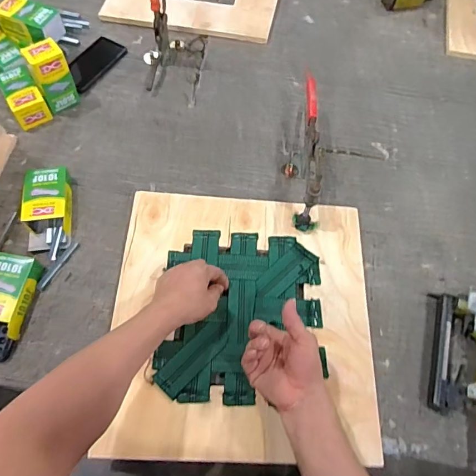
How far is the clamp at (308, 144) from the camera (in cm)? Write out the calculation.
Opposite edges: (315, 80), (301, 230)
Physical size: about 27.5 cm
Apparent size = sqrt((315 - 301)^2 + (230 - 80)^2) = 151 px
Focal length: about 410 px
Depth = focal length * physical size / apparent size = 410 * 27.5 / 151 = 74.7 cm
